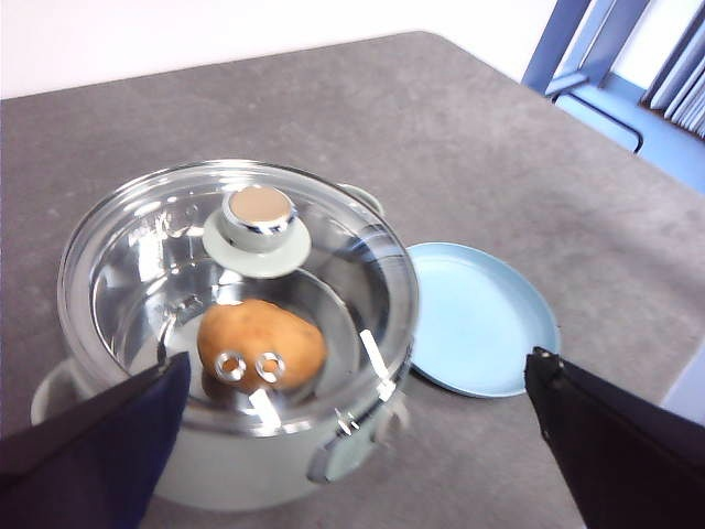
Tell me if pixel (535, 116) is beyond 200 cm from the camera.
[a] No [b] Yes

[a] No

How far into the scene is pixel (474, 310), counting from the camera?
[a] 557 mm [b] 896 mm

[a] 557 mm

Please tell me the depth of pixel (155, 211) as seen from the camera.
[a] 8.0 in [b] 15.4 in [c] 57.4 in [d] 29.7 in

[b] 15.4 in

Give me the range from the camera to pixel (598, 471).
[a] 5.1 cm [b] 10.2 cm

[b] 10.2 cm

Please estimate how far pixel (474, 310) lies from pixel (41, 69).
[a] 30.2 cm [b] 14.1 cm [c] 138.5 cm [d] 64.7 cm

[d] 64.7 cm

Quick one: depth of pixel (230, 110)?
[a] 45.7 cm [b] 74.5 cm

[b] 74.5 cm

